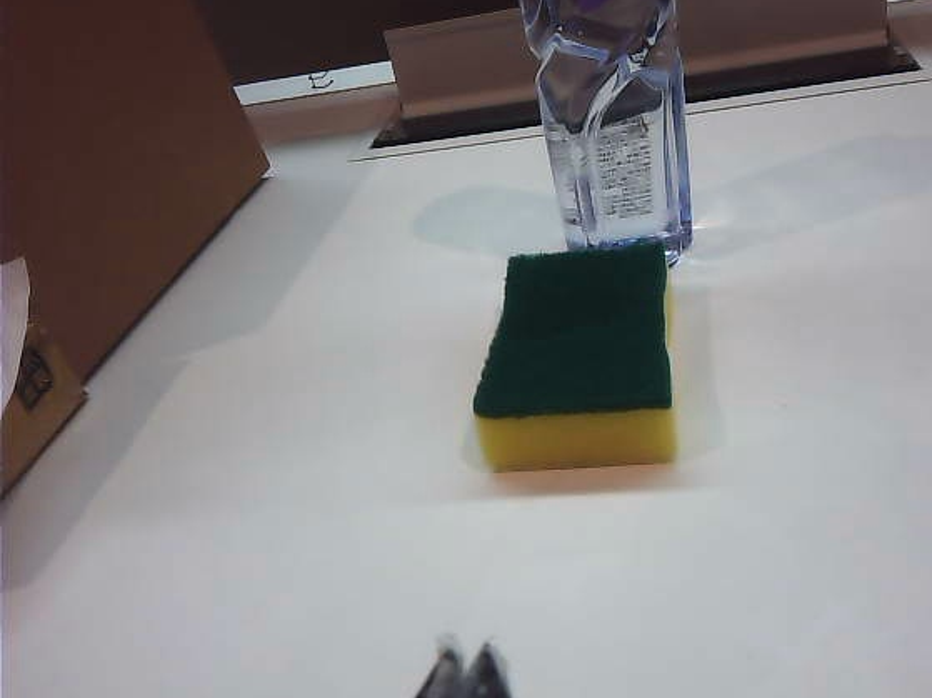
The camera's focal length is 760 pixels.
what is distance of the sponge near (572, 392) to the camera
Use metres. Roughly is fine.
Approximately 0.26 metres.

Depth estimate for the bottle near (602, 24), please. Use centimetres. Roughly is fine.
Approximately 29 centimetres.

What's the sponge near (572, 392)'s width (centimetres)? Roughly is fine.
Approximately 7 centimetres.

